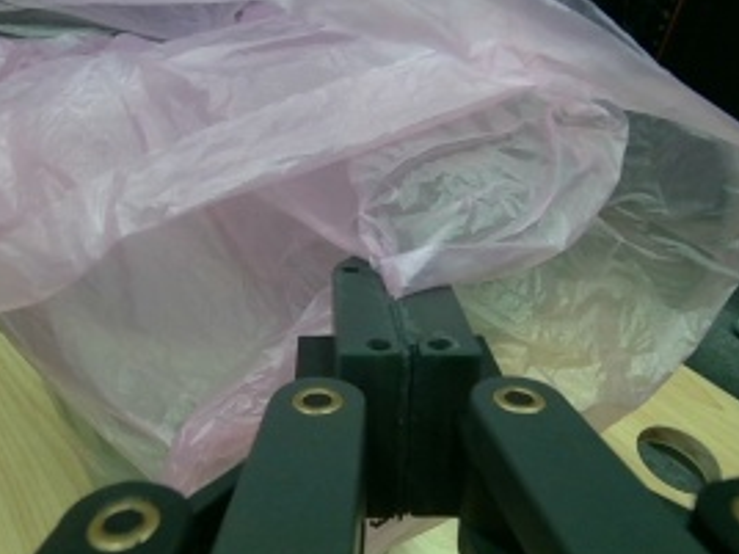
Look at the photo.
Now determine: pixel (596,147) or pixel (59,310), which is farther from the camera?
Answer: Pixel (59,310).
Which lies at a shorter distance from the camera: pixel (734,318) or pixel (566,384)?
Answer: Pixel (566,384).
From the camera's point of view, how much farther is pixel (213,307) than pixel (563,97)?
Answer: 3.1 centimetres.
Could you estimate how far pixel (583,199) is from the camera?
Answer: 12.2 centimetres.
Quick check: how far is pixel (734,318) from pixel (583,199)?
Answer: 167.8 centimetres.
